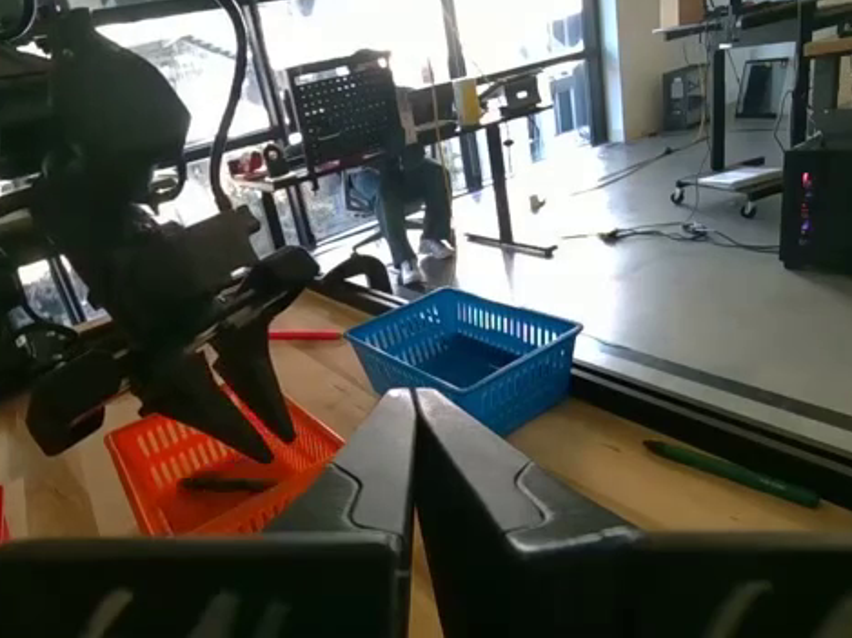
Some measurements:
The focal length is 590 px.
**am i left of the orange bin near 162,453**
No.

